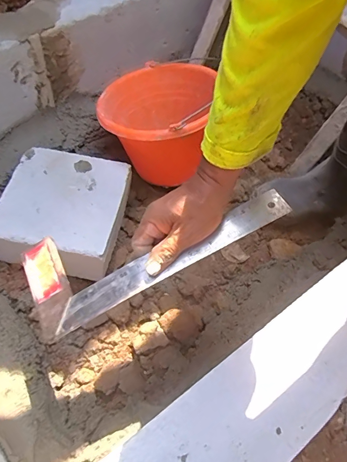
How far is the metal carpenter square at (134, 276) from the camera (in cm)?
42.7
